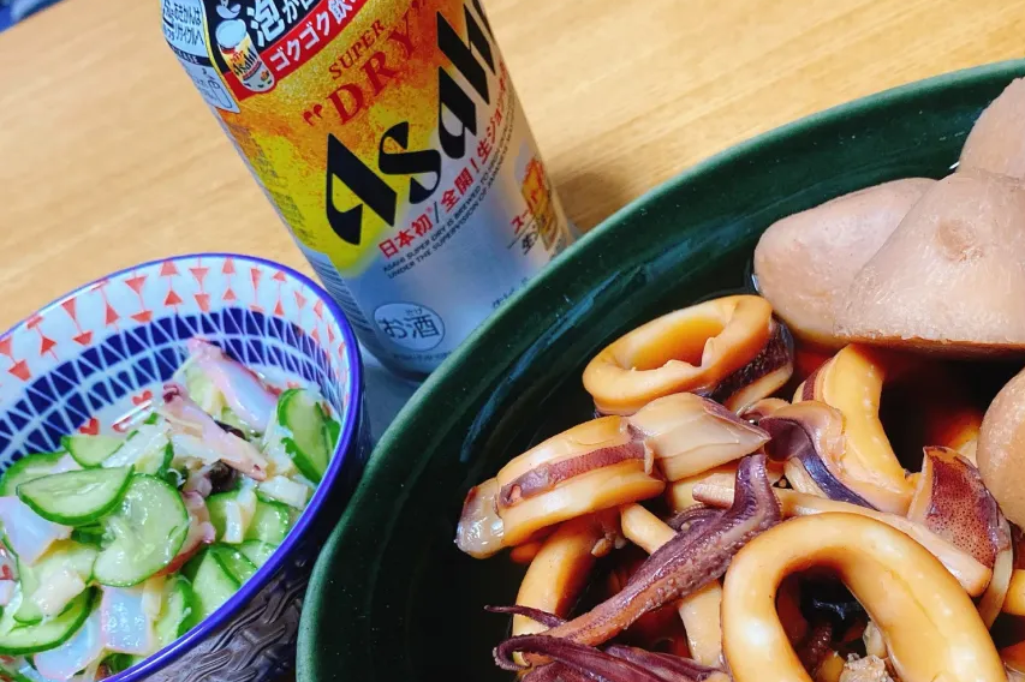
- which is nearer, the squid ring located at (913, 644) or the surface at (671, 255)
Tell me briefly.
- The squid ring located at (913, 644), by the look of it.
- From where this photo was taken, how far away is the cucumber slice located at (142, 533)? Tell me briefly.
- Around 15.2 inches.
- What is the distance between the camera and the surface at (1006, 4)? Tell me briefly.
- The camera is 19.4 inches from the surface at (1006, 4).
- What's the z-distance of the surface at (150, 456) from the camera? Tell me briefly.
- It's 16.1 inches away.
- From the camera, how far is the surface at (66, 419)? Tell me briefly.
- Close to 17.5 inches.
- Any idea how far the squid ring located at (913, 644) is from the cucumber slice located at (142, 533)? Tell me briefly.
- Just about 7.2 inches.
